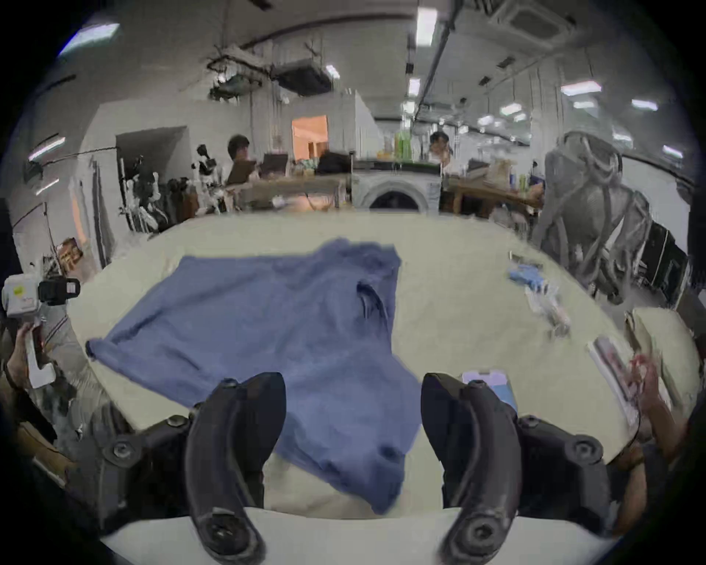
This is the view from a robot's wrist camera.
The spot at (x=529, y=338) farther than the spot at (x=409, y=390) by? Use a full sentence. The distance from the camera to the spot at (x=529, y=338) minus the distance to the spot at (x=409, y=390) comes out to 0.051 meters.
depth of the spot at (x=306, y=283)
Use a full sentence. The spot at (x=306, y=283) is at a depth of 0.406 meters.
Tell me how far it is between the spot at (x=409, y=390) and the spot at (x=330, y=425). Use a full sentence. Taking depth into account, the spot at (x=409, y=390) and the spot at (x=330, y=425) are 0.099 meters apart.
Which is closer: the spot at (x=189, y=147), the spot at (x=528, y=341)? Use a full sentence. Between the spot at (x=528, y=341) and the spot at (x=189, y=147), the nearer to the camera turns out to be the spot at (x=528, y=341).
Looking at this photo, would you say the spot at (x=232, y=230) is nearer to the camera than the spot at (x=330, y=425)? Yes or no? no
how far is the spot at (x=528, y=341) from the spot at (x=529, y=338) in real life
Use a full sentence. A string stretched from the spot at (x=529, y=338) to the spot at (x=528, y=341) would measure 0.010 meters.
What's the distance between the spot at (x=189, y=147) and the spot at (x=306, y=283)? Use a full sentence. A string stretched from the spot at (x=189, y=147) to the spot at (x=306, y=283) would measure 5.456 meters.
